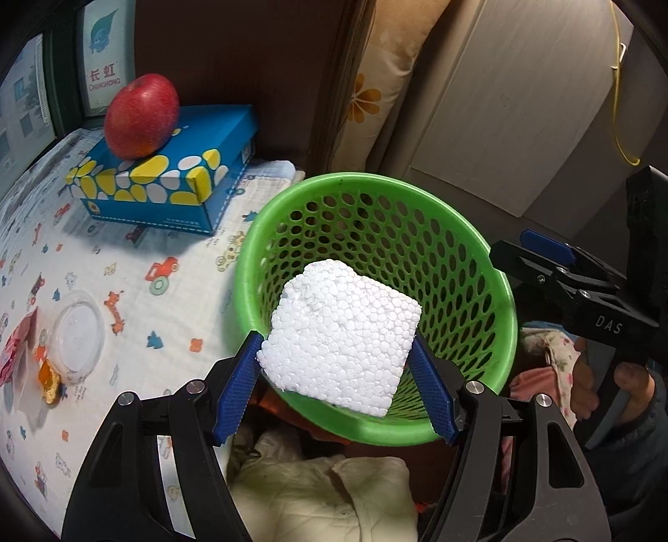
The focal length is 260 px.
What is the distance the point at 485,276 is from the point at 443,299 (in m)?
0.08

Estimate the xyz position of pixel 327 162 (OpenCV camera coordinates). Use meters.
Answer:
(-0.014, -0.179, 0.407)

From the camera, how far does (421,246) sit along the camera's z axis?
1.060 ft

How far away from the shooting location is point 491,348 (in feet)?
0.69

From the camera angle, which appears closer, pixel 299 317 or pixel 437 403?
pixel 437 403

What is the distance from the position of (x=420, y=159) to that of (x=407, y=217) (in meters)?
0.32

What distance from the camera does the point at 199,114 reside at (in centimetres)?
23.9

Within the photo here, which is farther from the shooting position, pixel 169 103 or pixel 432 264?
pixel 432 264

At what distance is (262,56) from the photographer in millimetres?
214

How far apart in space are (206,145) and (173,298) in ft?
0.49

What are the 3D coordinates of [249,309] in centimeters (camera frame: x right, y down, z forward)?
(-5.9, 2.7, 16.7)

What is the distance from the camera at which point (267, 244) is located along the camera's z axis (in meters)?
0.22

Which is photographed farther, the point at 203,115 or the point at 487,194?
the point at 487,194

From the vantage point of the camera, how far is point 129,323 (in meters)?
0.18

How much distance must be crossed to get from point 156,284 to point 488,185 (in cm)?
68.7

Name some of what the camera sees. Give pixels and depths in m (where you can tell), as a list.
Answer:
- orange scrap [48,375]
- white foam block [342,329]: 0.107 m
- clear plastic lid [79,333]
- blue tissue box [166,179]: 0.178 m
- red apple [141,116]: 0.148 m
- green mesh basket [338,179]

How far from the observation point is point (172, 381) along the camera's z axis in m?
0.17

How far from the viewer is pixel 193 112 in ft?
0.80
